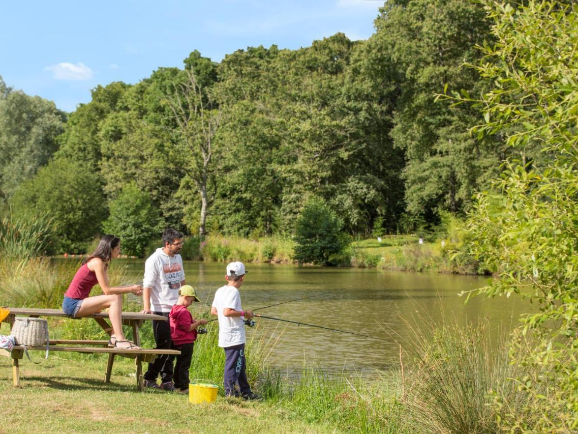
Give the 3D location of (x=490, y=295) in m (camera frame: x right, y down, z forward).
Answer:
(1.38, 0.54, 4.69)

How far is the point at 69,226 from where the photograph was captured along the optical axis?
153 ft

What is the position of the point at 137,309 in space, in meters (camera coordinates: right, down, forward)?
(-2.46, 1.49, 11.03)

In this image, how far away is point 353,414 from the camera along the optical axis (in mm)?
6745

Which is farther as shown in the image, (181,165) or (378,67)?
(181,165)

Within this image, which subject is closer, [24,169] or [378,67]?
[378,67]

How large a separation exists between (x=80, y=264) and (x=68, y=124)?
6040cm

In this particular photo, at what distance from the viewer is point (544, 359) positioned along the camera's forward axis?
4.06m

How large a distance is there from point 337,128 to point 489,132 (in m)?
39.0

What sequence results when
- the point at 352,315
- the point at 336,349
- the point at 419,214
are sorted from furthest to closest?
the point at 419,214 → the point at 352,315 → the point at 336,349

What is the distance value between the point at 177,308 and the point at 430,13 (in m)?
32.8

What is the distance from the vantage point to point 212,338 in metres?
9.21

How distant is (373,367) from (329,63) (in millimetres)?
41522

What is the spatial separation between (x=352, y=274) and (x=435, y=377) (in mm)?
23332

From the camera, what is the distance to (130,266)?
31.7m

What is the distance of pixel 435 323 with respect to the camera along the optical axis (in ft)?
37.0

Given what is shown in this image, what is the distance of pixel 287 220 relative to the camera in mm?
43286

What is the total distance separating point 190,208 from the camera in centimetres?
5157

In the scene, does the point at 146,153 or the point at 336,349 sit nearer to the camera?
the point at 336,349

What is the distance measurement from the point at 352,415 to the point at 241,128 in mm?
41599

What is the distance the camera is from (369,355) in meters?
11.1

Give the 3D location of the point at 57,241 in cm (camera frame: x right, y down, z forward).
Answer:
(-1307, 140, 3830)

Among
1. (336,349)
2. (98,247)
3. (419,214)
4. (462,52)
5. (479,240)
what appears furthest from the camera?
(419,214)
